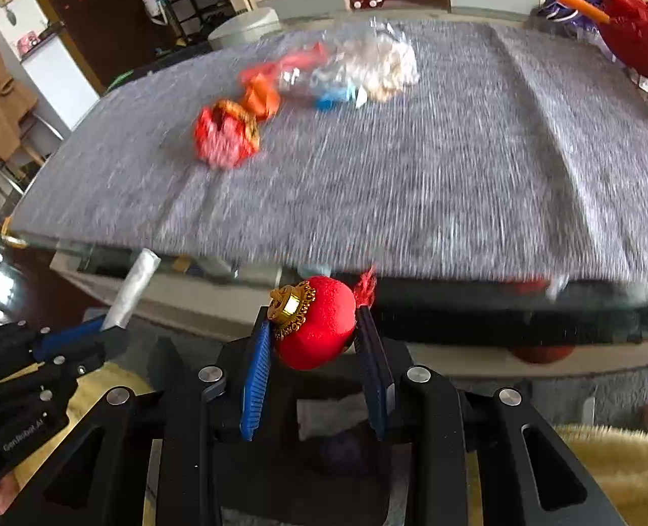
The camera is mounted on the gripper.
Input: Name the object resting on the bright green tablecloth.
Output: The tablecloth is grey, not green; a red-and-gold ornament and a clear plastic bag are on it.
Input: Distance from the red lantern ornament seen at (317, 323) to the spot seen at (135, 282)? Answer in a sentence.
Output: The distance is about 12.6 centimetres.
Input: The spot at pixel (161, 187) is how far from the camera? Answer in a sentence.
Output: Its depth is about 25.8 centimetres.
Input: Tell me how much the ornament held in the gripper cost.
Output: The photo can't show what the ornament cost, so I can't tell.
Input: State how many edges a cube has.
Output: Twelve edges.
Input: In this picture, how far from the camera is the spot at pixel (521, 59)? Tell me briefly.
Output: Maybe 24.2 centimetres.
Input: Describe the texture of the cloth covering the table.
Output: The cloth has a woven look with fine, streaky lines and a few soft creases.
Input: How much further away from here is the spot seen at (135, 282) than the red lantern ornament seen at (317, 323)? Tell me briefly.
Output: Just about 5.9 centimetres.
